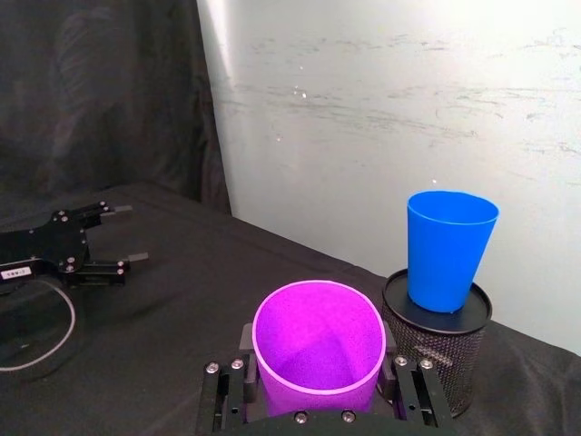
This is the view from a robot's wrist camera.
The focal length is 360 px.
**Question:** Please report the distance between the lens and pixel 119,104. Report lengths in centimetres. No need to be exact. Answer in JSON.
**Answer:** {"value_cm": 79}

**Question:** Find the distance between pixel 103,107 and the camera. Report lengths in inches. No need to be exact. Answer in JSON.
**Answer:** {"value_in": 30}

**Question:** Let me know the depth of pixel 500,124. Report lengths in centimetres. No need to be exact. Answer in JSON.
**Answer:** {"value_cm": 59}

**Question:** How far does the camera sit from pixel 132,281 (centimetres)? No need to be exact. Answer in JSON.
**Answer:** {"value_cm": 49}

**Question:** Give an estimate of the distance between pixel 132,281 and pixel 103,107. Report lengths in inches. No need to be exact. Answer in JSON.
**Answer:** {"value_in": 18}

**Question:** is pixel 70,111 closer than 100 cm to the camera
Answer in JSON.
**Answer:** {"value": true}

